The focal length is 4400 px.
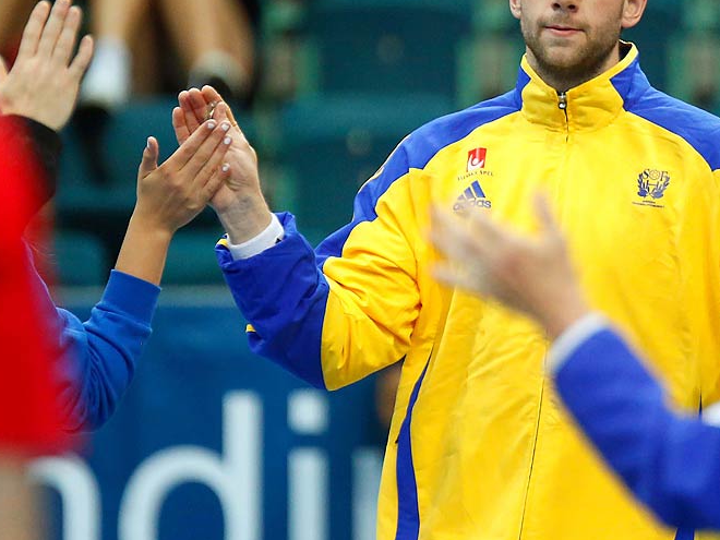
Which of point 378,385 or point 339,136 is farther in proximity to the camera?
point 339,136

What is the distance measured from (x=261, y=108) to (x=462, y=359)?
965 centimetres

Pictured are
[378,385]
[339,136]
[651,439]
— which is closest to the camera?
[651,439]

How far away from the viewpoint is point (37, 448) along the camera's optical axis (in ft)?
14.8

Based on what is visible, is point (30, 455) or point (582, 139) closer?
point (30, 455)

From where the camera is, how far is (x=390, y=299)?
898cm

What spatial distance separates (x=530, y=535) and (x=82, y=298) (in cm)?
582

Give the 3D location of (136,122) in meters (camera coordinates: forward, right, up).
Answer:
(16.60, -0.84, 0.55)

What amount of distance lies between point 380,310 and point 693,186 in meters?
0.76

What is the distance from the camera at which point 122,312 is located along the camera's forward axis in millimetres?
8437

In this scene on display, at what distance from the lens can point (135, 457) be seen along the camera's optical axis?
45.4 ft

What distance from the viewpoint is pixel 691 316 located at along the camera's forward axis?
9026 millimetres

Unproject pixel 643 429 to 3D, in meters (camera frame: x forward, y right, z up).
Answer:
(6.14, 0.40, -0.22)

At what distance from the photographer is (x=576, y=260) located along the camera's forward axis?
899cm

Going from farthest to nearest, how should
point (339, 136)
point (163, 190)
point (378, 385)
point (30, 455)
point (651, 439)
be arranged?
point (339, 136) > point (378, 385) > point (163, 190) > point (651, 439) > point (30, 455)

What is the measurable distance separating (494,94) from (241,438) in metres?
4.63

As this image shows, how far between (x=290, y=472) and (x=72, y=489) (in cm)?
68

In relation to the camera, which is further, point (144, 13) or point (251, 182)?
point (144, 13)

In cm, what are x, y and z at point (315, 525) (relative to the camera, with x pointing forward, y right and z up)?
(1380, -14, -80)

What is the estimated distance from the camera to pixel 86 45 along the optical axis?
26.9 feet

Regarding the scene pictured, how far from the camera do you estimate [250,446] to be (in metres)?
13.8

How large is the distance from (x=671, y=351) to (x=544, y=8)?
30.7 inches

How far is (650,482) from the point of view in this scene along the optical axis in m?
6.10
